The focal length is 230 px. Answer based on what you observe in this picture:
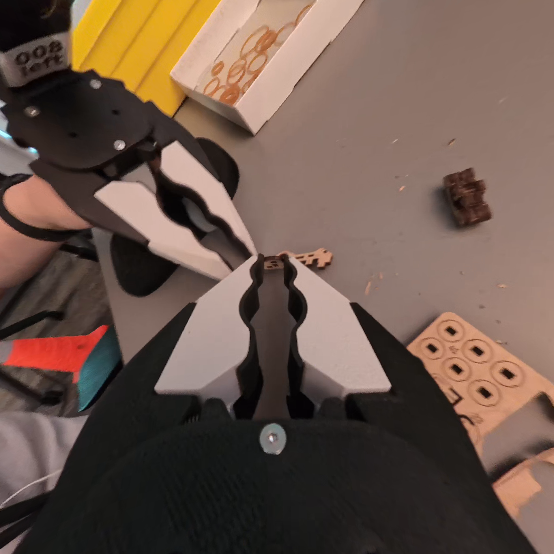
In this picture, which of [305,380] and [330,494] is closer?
[330,494]

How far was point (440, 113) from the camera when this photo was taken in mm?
151

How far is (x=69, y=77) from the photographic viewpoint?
141 mm

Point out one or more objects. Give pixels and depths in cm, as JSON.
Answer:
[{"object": "small dark wooden plate", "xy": [272, 265], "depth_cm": 17.2}, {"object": "yellow box", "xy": [125, 39], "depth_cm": 26.4}, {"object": "white cardboard box", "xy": [269, 101], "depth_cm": 22.4}, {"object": "dark brown assembled block", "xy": [466, 196], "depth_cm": 11.6}]

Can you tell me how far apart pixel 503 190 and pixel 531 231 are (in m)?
0.026

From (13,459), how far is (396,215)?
1.402ft

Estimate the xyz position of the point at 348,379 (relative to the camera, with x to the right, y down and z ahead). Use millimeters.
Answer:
(20, 29, 66)

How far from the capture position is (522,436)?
9.6cm

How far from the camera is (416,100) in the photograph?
162mm

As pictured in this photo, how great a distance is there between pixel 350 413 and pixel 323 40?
300 millimetres

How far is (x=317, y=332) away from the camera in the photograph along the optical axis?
8.1 cm

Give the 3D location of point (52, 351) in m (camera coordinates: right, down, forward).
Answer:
(-1.279, 0.421, 1.324)

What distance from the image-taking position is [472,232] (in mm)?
124

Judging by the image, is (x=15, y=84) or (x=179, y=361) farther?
(x=15, y=84)

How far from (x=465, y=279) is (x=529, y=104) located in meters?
0.105

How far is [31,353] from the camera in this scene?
4.135 ft

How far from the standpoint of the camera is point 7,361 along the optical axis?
120.4 centimetres

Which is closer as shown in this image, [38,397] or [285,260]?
[285,260]
